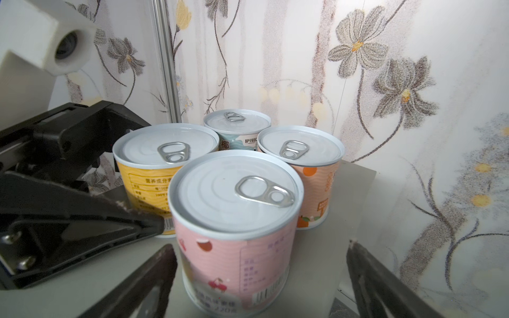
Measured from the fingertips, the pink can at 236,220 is 0.027 m away.
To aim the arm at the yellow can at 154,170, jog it 0.068 m left and 0.026 m up.
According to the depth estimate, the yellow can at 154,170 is 0.116 m from the camera.
